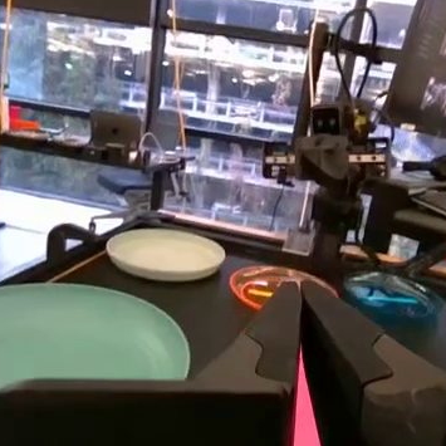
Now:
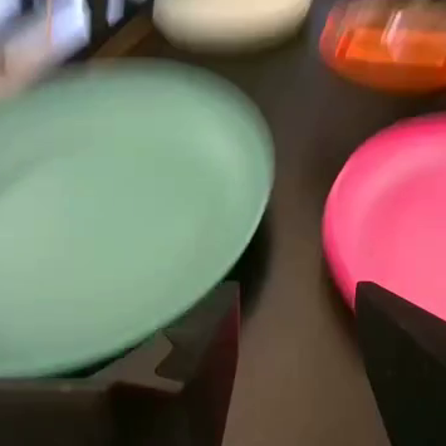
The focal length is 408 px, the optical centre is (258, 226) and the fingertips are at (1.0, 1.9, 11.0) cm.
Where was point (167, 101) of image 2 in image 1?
[107, 307]
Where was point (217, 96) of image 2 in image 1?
[150, 307]
